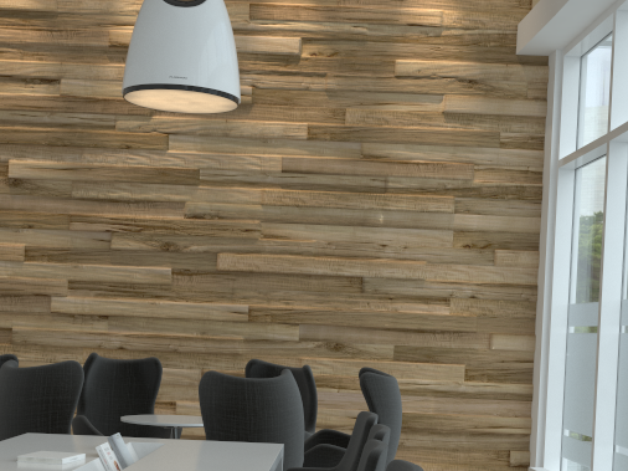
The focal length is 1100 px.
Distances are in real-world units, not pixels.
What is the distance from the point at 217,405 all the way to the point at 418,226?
477 centimetres

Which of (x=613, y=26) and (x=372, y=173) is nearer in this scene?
(x=613, y=26)

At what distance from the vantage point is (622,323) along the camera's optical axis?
9.08 meters

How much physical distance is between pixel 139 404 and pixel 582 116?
500cm

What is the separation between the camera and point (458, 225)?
11.1 metres

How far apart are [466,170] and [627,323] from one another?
2.79m

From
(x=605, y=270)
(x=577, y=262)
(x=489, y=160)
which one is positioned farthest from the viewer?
(x=489, y=160)

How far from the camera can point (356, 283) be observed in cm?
1117

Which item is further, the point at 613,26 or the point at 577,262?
the point at 577,262

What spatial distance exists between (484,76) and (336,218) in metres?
2.05

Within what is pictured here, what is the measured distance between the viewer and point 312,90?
11369mm

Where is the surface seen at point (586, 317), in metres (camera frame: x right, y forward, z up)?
(2.53, 10.09, -0.75)

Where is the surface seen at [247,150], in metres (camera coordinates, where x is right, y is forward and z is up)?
(-0.66, 11.36, 0.84)

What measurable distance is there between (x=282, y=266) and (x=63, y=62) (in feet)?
9.92

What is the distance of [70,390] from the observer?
6.97m

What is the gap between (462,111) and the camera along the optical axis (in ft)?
36.8

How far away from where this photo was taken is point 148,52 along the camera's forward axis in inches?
321

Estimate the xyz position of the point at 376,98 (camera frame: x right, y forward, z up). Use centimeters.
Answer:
(64, 1132, 136)

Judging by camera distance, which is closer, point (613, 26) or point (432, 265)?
point (613, 26)

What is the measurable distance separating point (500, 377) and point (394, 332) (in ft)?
3.85

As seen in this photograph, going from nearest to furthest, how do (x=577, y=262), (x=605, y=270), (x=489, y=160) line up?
(x=605, y=270) < (x=577, y=262) < (x=489, y=160)

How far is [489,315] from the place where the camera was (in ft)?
36.2

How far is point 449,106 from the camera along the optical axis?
11227 mm
